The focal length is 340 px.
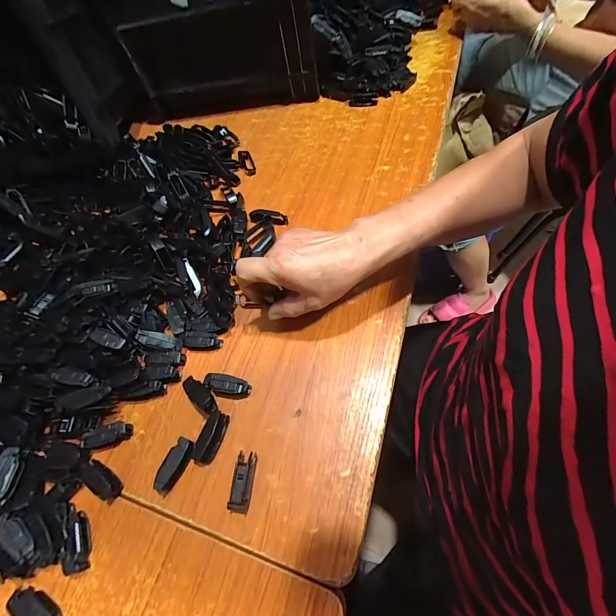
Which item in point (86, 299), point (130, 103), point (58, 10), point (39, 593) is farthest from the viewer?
point (130, 103)

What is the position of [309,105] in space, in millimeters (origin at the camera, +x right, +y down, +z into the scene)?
(3, -353, 585)

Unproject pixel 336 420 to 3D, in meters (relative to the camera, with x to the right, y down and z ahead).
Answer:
(0.028, 0.112, 0.335)

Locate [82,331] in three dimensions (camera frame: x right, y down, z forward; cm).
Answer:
(-23.7, 2.5, 35.2)

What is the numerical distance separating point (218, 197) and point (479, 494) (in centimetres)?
50.0

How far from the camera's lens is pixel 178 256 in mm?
426

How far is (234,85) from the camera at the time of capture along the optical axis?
574 mm

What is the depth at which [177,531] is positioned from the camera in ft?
1.001

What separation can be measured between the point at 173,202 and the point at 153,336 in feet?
0.690

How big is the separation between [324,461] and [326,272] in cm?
17.8

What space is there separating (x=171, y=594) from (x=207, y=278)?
0.308m

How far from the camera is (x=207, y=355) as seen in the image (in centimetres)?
38.8

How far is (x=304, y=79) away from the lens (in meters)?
0.563

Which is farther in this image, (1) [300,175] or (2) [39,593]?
(1) [300,175]

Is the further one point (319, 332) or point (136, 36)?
point (136, 36)

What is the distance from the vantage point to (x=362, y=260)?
12.36 inches

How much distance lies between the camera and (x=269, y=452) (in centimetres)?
32.7

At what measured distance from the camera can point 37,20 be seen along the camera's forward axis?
16.00 inches

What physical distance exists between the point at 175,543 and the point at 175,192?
42.6cm

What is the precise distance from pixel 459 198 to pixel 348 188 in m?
0.193

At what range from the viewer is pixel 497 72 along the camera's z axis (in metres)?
0.848

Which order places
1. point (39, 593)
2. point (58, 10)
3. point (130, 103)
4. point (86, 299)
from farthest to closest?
1. point (130, 103)
2. point (58, 10)
3. point (86, 299)
4. point (39, 593)

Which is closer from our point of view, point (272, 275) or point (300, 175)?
point (272, 275)
